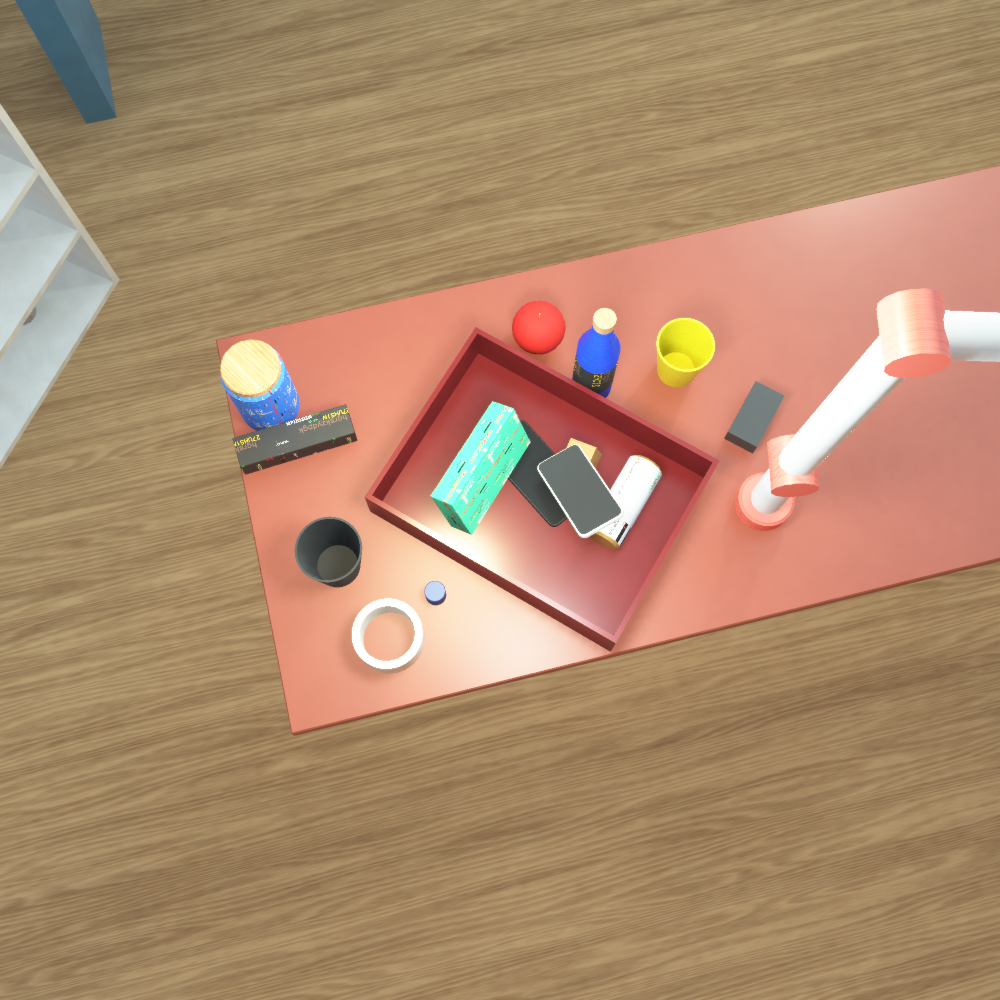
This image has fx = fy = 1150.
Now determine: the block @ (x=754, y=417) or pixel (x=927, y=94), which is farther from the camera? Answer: Pixel (x=927, y=94).
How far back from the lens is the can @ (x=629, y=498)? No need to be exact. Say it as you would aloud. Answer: Five feet.
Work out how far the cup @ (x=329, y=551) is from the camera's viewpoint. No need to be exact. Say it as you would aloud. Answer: Five feet.
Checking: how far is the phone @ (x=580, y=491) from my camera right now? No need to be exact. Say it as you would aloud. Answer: Five feet.
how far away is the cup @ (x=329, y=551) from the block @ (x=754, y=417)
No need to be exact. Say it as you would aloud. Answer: Two feet.
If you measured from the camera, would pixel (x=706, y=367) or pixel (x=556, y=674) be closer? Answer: Pixel (x=706, y=367).
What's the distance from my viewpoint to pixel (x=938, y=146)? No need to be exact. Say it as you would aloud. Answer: Nine feet.
